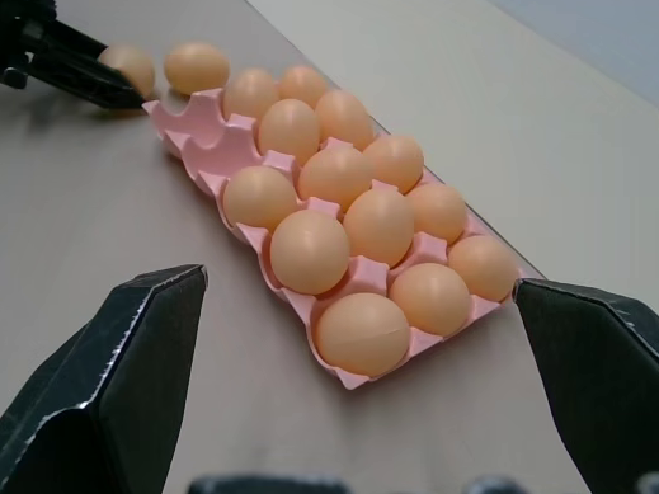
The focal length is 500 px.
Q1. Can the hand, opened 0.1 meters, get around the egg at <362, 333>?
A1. yep

